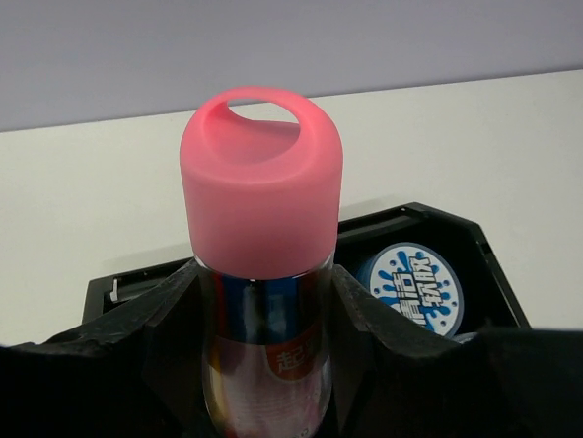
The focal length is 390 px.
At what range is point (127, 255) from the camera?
0.886ft

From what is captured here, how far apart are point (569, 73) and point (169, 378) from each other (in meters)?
0.603

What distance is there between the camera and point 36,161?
28.0cm

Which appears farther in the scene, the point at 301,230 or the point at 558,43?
the point at 558,43

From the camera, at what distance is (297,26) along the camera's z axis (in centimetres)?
28.6

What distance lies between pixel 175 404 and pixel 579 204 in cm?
46.0

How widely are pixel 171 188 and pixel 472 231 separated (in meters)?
0.219

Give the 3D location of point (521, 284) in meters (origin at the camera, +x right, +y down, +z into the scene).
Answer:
(0.206, 0.059, 0.348)

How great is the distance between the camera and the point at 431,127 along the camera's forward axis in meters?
0.399

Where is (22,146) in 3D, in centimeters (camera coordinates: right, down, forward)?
(-20.0, -5.4, 28.2)

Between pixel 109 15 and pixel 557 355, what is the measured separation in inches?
10.66

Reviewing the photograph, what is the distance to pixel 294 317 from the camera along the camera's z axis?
0.373 feet

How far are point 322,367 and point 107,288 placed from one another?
0.146 m

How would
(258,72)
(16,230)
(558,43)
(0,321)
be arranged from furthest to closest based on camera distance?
(558,43), (258,72), (16,230), (0,321)

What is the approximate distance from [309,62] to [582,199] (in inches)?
12.83

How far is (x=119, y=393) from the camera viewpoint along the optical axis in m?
0.064

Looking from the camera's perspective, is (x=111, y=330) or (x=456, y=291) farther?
(x=456, y=291)

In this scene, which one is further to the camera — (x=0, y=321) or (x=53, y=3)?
(x=0, y=321)

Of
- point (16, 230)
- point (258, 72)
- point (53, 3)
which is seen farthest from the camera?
point (258, 72)

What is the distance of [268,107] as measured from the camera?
0.355m

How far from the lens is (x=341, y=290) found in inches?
4.38

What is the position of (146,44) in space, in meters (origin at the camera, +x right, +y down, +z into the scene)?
(-0.097, -0.116, 0.257)

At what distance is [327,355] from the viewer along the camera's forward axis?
0.131 metres
